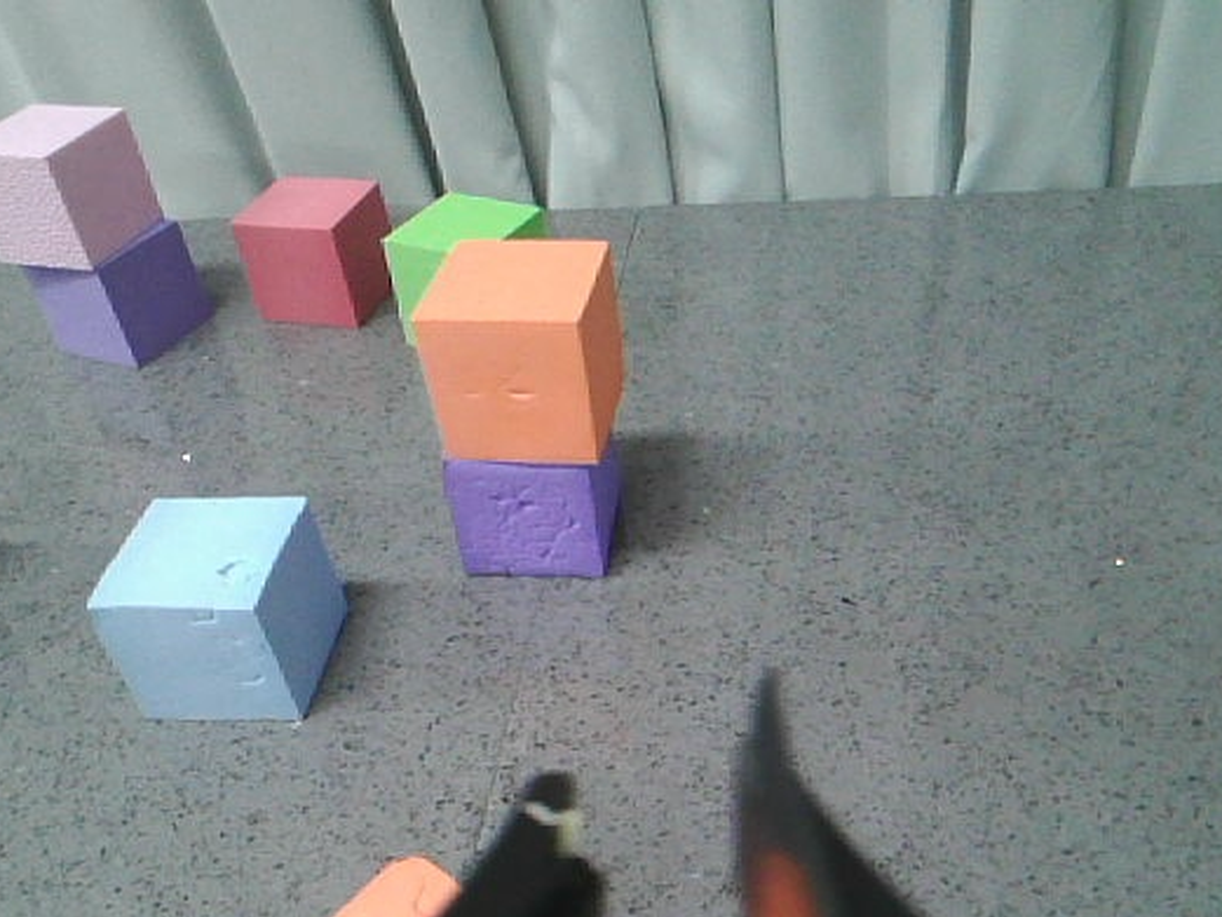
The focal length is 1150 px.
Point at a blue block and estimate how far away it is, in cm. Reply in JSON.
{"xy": [216, 608], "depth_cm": 39.5}
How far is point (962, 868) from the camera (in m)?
0.36
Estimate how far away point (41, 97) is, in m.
0.74
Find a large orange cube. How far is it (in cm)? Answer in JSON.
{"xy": [514, 317], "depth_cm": 39.8}
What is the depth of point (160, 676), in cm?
42.1
